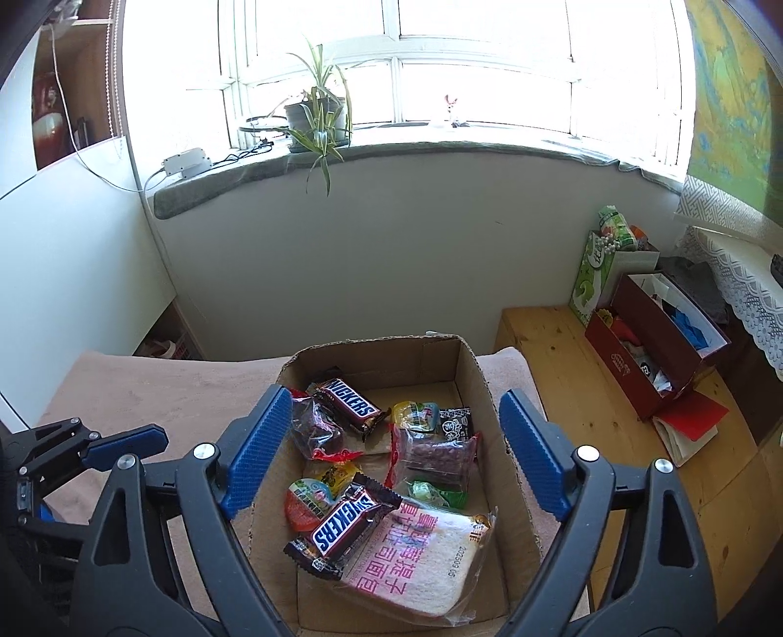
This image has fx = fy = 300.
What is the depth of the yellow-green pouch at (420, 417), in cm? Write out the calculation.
Real span ≈ 4.2 cm
Edges: (391, 416), (439, 418)
Span in pixels = sqrt((439 - 391)^2 + (418 - 416)^2) = 48 px
Depth = focal length * real span / span in pixels = 300 * 4.2 / 48 = 26.2 cm
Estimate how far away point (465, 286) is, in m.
0.757
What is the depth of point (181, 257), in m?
0.678
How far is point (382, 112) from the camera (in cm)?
112.9
